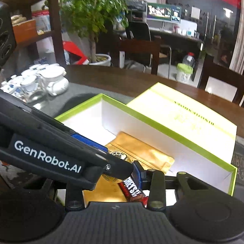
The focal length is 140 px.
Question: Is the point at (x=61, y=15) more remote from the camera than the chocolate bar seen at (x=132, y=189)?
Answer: Yes.

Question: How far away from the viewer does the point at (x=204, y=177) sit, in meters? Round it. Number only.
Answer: 0.20

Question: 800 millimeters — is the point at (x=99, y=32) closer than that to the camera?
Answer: No.

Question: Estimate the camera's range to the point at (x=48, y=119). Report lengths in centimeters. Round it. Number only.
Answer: 13

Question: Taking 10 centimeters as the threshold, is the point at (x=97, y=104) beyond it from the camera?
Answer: Yes.

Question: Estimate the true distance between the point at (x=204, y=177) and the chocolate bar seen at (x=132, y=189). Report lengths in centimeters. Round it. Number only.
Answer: 13

